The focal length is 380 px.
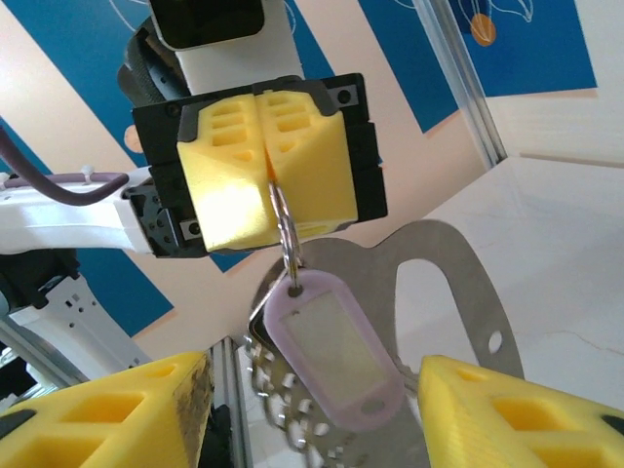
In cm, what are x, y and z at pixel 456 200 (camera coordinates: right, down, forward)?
(30.2, -6.9, 78.6)

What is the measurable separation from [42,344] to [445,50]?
0.975 m

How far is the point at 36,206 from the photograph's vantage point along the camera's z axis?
12.17 inches

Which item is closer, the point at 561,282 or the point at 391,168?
the point at 561,282

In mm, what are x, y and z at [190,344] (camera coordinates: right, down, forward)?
(-258, 239, 824)

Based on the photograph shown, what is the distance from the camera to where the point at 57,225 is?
31.3cm

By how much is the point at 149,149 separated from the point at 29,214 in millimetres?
228

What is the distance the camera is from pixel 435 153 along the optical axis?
33.32 inches

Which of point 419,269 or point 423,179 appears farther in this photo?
point 423,179

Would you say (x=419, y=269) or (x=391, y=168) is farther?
(x=391, y=168)

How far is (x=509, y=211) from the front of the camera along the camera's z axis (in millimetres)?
661

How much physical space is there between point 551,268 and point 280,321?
1.752ft

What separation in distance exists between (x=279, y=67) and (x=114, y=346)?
0.400 metres

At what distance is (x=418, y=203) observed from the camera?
2.848 ft

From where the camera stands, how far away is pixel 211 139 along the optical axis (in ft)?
0.369

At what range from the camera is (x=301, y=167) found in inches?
3.85

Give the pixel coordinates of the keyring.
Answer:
[284,219]

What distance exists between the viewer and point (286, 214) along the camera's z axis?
91mm
